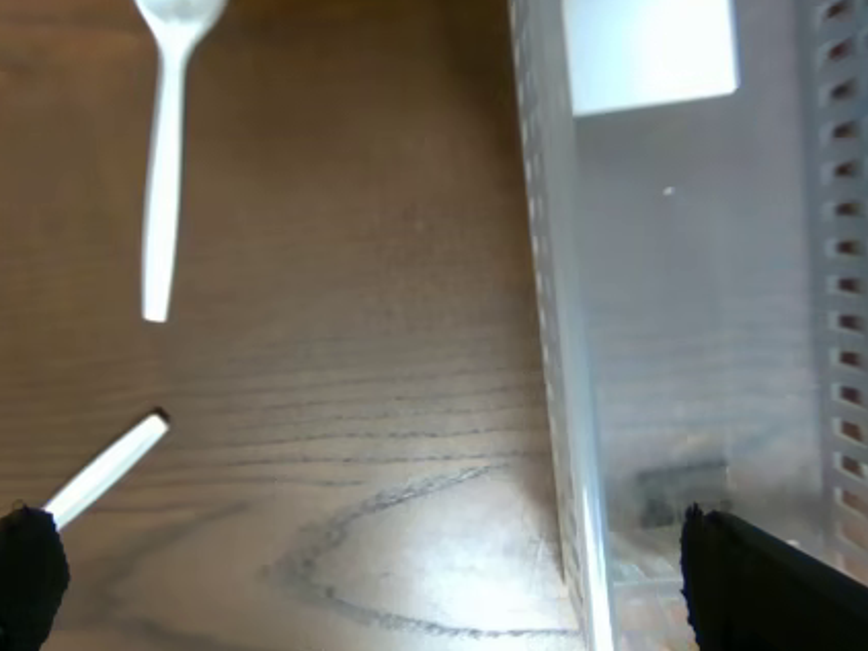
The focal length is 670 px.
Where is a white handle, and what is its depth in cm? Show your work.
Position in the image: (165, 134)
Edge pixels: (153, 321), (173, 53)
Size in pixels = √((173 − 153)² + (321 − 53)²) = 269 px
True size ≈ 10.3 cm
Depth = focal length × true size ÷ size in pixels = 670 × 10.3 ÷ 269 = 25.7 cm
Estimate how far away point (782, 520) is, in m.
0.262
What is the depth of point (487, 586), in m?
0.272
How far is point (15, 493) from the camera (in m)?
0.276
